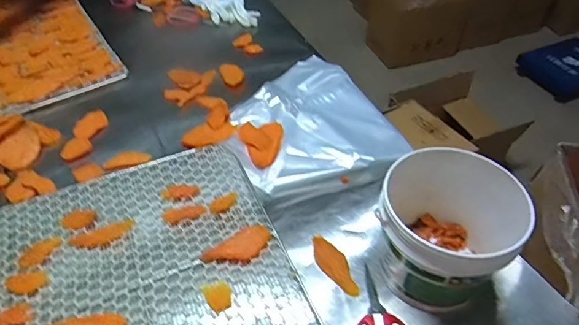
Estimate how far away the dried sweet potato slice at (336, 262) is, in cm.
70.1
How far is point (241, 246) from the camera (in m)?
0.695
